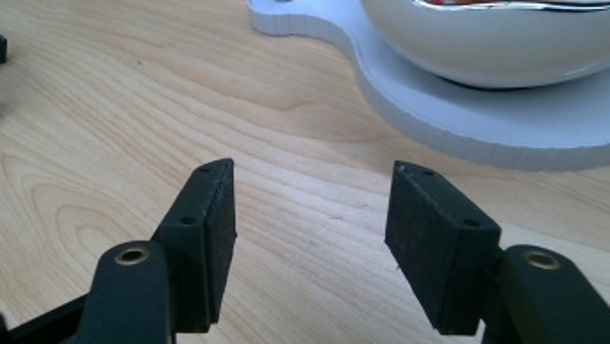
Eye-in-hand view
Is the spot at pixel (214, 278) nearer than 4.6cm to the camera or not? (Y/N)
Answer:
N
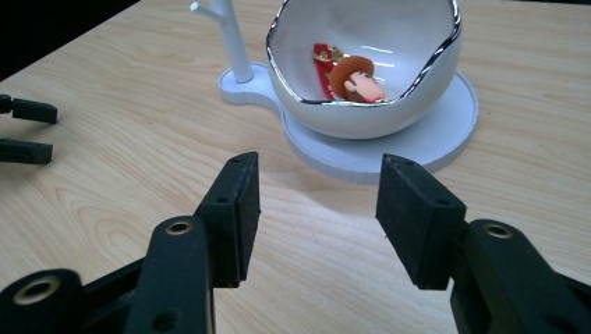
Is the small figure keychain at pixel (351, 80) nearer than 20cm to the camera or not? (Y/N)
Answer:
N
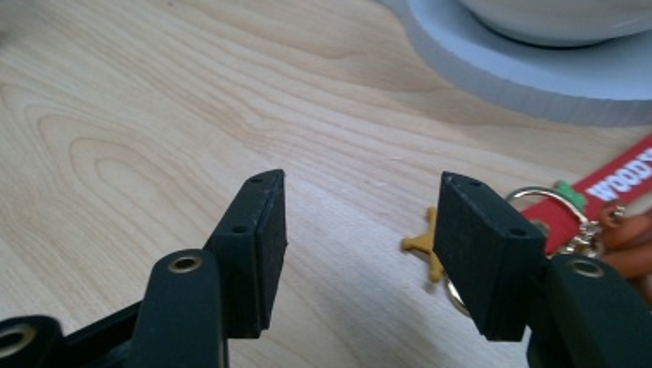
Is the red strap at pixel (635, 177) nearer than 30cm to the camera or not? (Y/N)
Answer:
Y
